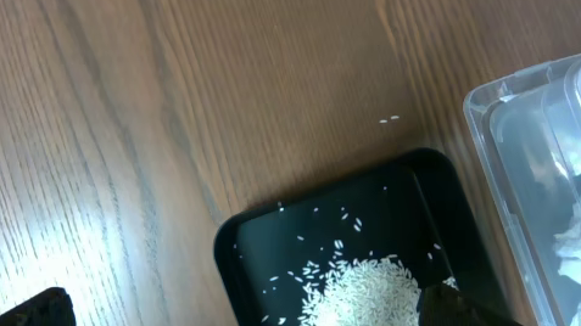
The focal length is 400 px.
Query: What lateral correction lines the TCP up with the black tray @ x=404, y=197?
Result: 13 centimetres to the right
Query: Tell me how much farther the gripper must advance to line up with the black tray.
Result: 21 centimetres
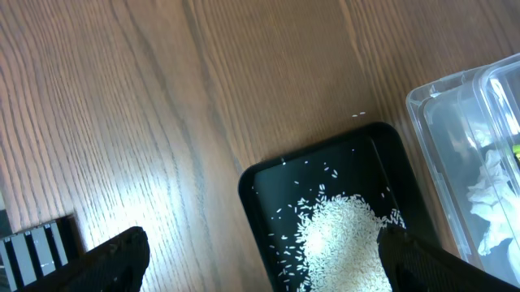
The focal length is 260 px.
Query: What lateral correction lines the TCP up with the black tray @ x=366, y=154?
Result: 13 centimetres to the right
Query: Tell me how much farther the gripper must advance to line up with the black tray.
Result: 22 centimetres
